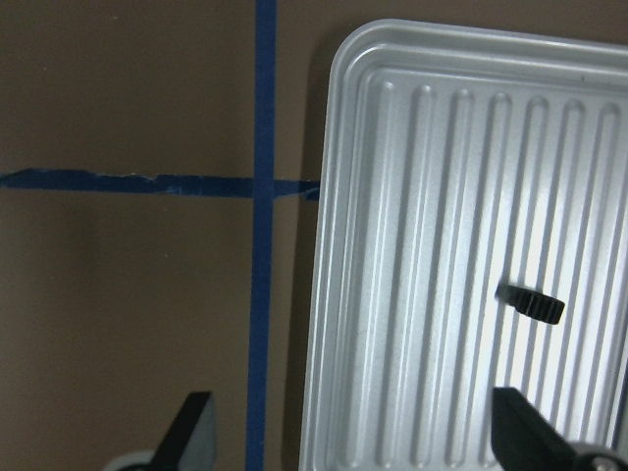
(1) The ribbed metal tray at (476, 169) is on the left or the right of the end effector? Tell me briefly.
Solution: Confirmed: right.
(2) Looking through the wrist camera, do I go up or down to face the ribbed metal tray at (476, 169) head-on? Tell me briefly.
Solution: Up.
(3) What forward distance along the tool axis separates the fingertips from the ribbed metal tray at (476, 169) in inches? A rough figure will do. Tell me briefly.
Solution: 3 inches ahead.
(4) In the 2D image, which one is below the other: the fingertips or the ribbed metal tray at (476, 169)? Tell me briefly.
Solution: In the 2D image, the fingertips are below the ribbed metal tray at (476, 169).
